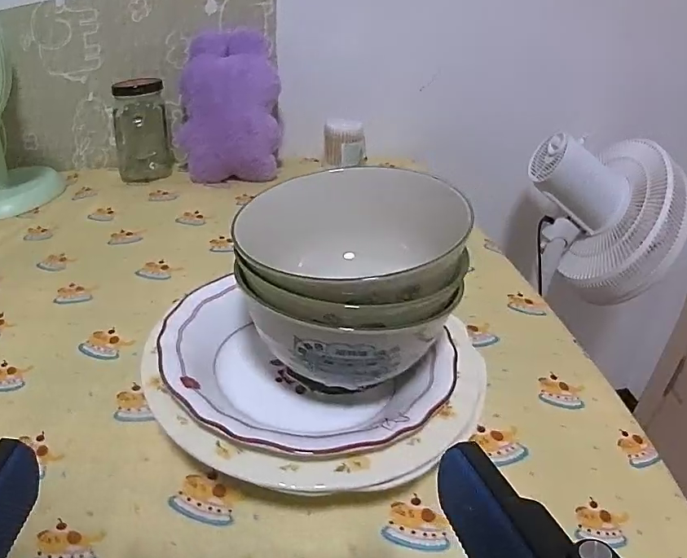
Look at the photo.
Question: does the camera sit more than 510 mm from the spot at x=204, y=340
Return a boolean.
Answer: False

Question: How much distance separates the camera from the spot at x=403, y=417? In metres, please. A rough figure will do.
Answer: Approx. 0.25 m.

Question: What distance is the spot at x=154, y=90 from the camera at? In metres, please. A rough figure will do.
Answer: Approx. 0.61 m.

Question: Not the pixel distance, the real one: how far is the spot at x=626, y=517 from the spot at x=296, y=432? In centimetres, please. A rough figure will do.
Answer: Approx. 22 cm.

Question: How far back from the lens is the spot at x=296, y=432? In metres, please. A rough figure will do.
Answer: Approx. 0.26 m.

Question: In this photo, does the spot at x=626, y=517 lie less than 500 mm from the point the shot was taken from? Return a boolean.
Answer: True

